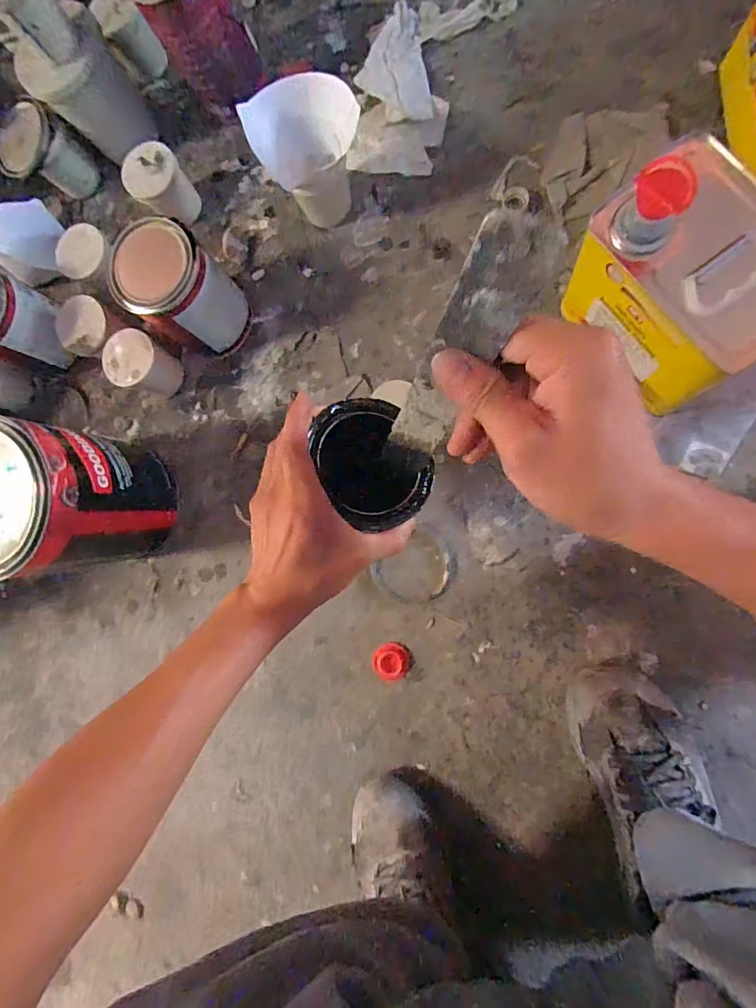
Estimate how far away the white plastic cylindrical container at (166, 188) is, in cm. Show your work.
Edge pixels: (139, 145), (188, 226)
True size ≈ 12.4 cm
Apparent size = √((188 - 139)² + (226 - 145)²) = 95 px
Focal length ≈ 460 px
Depth = focal length × true size / apparent size = 460 × 12.4 / 95 = 60.0 cm
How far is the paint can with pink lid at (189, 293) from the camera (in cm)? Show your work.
Edge pixels: (124, 229), (231, 352)
True size ≈ 19.4 cm
Apparent size = √((231 - 124)² + (352 - 229)²) = 163 px
Depth = focal length × true size / apparent size = 460 × 19.4 / 163 = 54.7 cm
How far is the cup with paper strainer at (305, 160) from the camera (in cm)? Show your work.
Edge pixels: (315, 72), (316, 227)
True size ≈ 18.2 cm
Apparent size = √((316 - 315)² + (227 - 72)²) = 155 px
Depth = focal length × true size / apparent size = 460 × 18.2 / 155 = 54.0 cm
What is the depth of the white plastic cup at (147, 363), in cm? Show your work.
Edge pixels: (101, 355), (184, 371)
True size ≈ 11.0 cm
Apparent size = √((184 - 101)² + (371 - 355)²) = 85 px
Depth = focal length × true size / apparent size = 460 × 11.0 / 85 = 59.5 cm
